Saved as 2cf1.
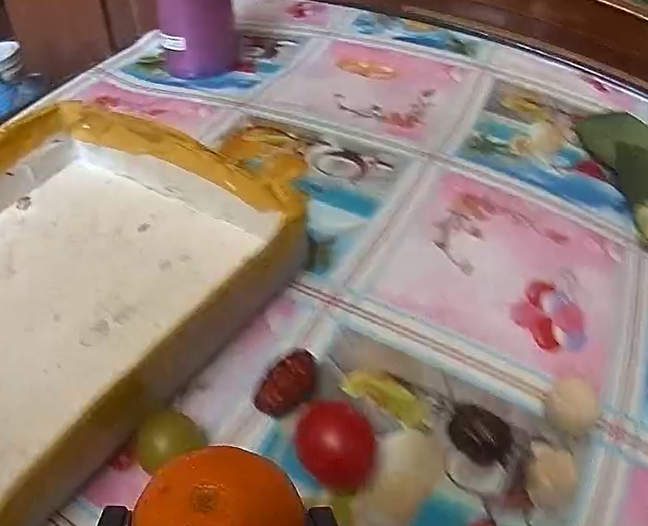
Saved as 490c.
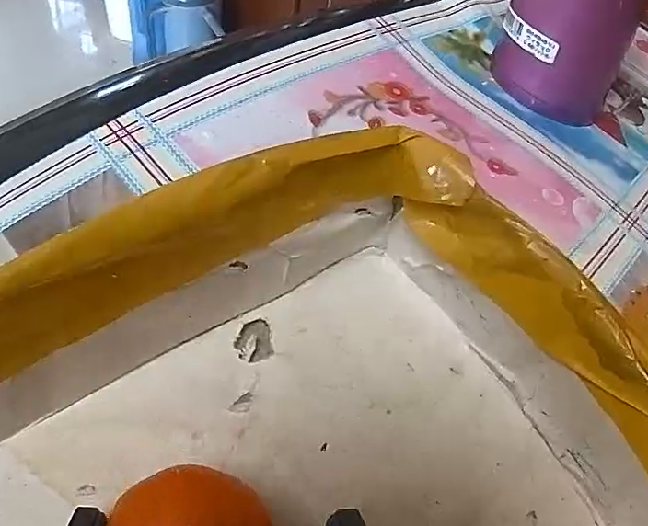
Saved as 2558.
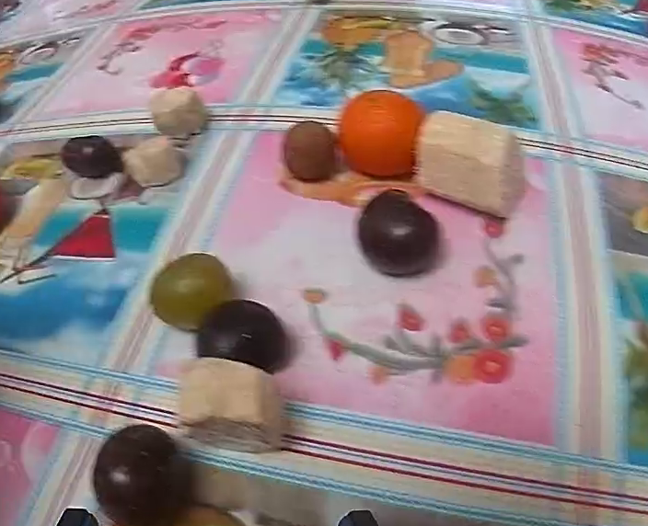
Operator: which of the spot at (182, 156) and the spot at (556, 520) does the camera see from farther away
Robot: spot at (182, 156)
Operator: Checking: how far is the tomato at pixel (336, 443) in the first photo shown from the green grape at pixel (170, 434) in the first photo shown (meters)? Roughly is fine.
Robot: 0.06
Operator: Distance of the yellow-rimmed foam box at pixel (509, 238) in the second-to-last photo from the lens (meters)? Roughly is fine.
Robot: 0.13
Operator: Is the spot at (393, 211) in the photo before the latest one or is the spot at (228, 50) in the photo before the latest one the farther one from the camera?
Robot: spot at (228, 50) in the photo before the latest one
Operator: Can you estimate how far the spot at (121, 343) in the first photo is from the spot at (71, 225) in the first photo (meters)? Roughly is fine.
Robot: 0.10
